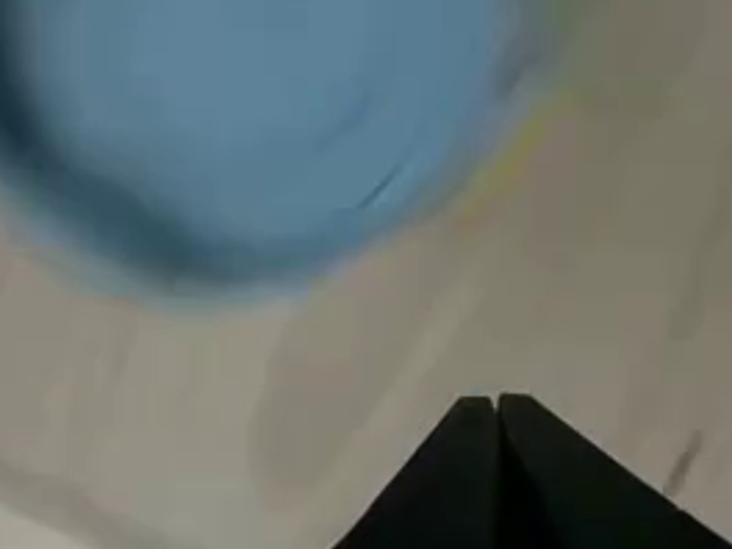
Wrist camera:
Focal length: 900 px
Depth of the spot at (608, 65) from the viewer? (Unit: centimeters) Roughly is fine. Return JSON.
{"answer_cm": 20}
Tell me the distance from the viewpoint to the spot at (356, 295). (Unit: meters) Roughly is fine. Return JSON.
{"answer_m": 0.23}
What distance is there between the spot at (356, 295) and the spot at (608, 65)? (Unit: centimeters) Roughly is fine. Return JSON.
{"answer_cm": 8}
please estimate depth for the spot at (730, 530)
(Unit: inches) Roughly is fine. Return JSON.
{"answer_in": 8}
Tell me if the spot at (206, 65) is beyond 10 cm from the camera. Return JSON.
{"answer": true}
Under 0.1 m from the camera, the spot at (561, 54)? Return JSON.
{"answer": false}
